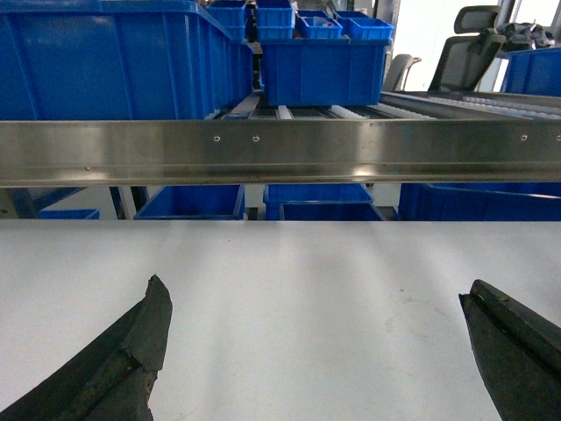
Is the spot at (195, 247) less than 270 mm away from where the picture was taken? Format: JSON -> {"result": false}
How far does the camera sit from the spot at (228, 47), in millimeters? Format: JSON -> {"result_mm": 817}
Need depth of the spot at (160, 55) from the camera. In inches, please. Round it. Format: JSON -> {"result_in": 19}
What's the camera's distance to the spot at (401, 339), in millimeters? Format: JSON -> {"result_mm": 405}
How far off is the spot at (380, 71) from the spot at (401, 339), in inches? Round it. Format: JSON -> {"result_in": 30}
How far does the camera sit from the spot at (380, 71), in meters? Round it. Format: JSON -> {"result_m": 0.93}
